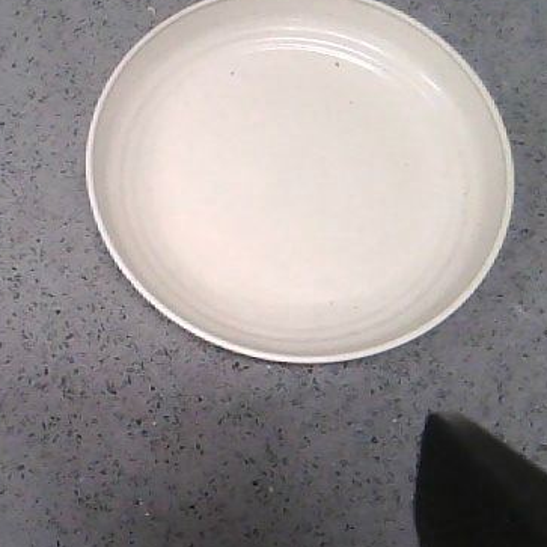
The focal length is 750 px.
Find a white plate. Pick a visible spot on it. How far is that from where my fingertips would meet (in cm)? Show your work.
Where the fingertips would meet: at (200, 472), depth ≈ 12.0 cm
White plate: at (299, 155), depth ≈ 36.8 cm
Ahead = object depth − fingertip depth = 36.8 − 12.0 = 24.8 cm
Right of the fingertips ≈ 4.9 cm
Down from the fingertips ≈ -9.3 cm
Total distance = √(ahead² + right² + down²) = √(24.8² + 4.9² + (-9.3)²) = 26.9 cm
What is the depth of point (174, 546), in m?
0.31
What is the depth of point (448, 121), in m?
0.37
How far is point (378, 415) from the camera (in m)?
0.33
